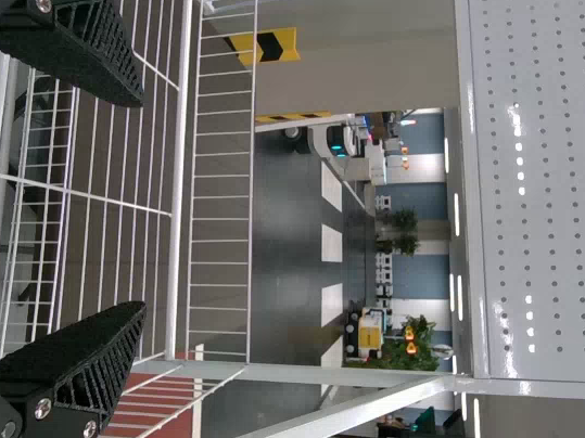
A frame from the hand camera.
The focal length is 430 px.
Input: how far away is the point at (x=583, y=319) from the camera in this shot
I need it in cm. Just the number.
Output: 40.9
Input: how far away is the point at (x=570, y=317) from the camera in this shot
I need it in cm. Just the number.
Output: 41.1
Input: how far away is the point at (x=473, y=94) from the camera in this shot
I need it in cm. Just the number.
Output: 46.1
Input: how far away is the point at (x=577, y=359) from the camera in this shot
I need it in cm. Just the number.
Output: 40.5
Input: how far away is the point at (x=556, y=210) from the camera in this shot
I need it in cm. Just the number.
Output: 42.8
